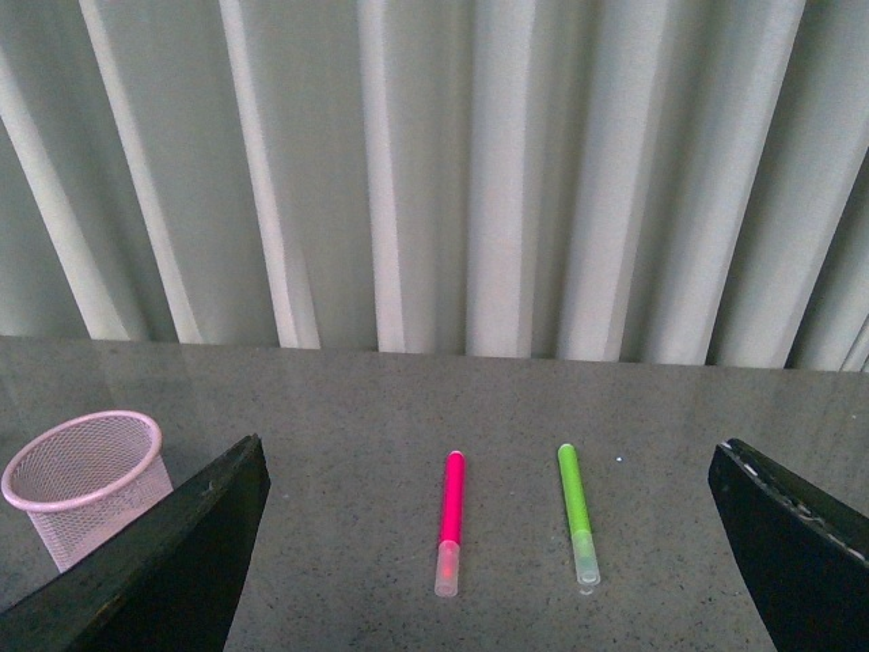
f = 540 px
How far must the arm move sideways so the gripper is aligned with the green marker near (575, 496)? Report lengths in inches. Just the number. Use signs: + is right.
+4.1

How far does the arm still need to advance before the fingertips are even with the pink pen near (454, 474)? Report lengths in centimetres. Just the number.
25.9

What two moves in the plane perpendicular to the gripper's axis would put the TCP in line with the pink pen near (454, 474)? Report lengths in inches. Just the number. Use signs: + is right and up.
(+0.3, -10.3)

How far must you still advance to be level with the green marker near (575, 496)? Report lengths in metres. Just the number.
0.234

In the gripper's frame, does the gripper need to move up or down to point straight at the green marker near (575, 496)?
down

